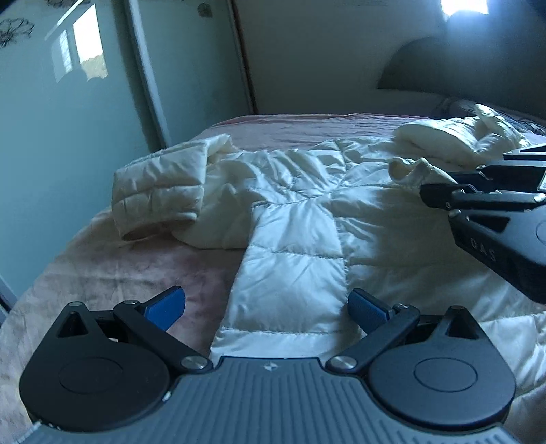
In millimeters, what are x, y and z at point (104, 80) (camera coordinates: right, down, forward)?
(-488, -434, 531)

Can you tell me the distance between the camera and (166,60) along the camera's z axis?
2.375ft

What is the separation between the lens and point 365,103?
119.7 cm

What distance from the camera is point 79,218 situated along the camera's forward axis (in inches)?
21.27

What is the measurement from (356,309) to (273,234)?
8.2 cm

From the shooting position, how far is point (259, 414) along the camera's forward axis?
0.145ft

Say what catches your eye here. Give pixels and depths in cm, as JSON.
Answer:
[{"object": "bed", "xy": [137, 259], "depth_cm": 22.7}, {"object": "sleeve", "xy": [162, 191], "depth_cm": 23.5}]

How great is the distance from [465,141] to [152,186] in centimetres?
35.8

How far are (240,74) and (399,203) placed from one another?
1.364m

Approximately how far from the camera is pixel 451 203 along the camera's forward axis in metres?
0.142

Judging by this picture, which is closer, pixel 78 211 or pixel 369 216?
pixel 369 216

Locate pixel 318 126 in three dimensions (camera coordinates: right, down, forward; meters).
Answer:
(0.097, -0.213, 0.495)

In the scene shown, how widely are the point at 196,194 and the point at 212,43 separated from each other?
1129 millimetres

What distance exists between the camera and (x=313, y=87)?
124.1cm

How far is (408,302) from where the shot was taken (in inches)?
5.24

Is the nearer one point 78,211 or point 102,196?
point 78,211

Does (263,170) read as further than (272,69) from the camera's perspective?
No

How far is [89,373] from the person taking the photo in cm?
4.6
